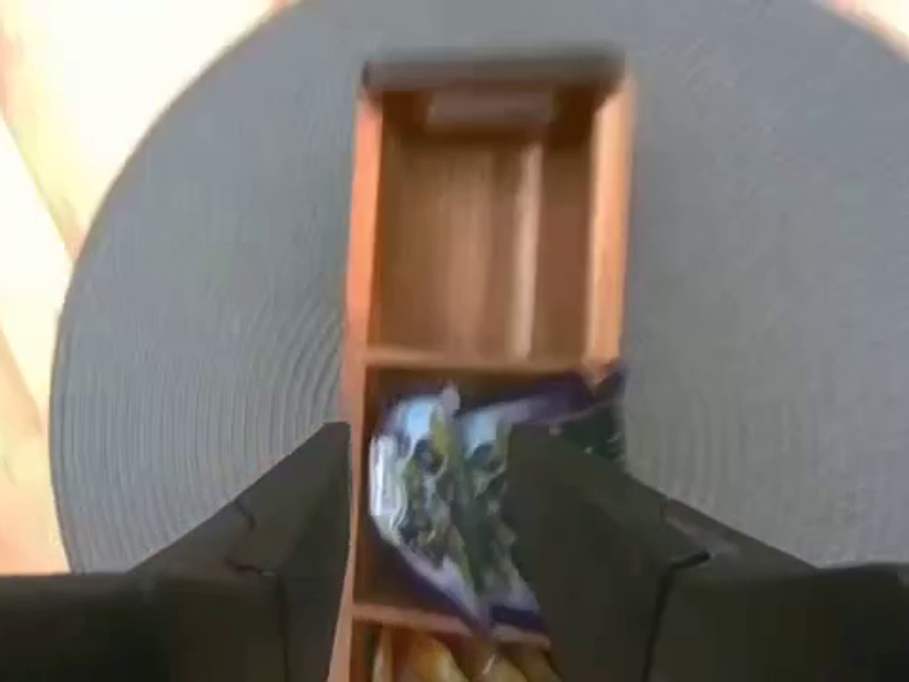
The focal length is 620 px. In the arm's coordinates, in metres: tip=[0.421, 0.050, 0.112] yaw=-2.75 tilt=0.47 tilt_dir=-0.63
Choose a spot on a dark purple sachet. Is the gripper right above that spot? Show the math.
Dark purple sachet: at (468, 497)
Spot straight below the gripper: (473, 420)
Error right in the picture ≈ -0.001 m
Error up in the picture ≈ -0.020 m
Picture right, in the arm's axes = (cos(yaw), sin(yaw)) = (cos(-2.75), sin(-2.75)) = (-0.924, -0.382)
Picture up, in the arm's axes = (-sin(yaw), cos(yaw)) = (0.382, -0.924)
Move = error right × picture right + error up × picture up = -0.001 × (-0.924, -0.382) + (-0.020) × (0.382, -0.924) = (-0.007, 0.019) m
New position = tip + move = (0.421, 0.050) + (-0.007, 0.019) = (0.414, 0.069) m
Length of the move = √((-0.007)² + 0.019²) = 0.02025 m
Lined up (within 0.02 m)? 0.02025 ≥ 0.02, so no
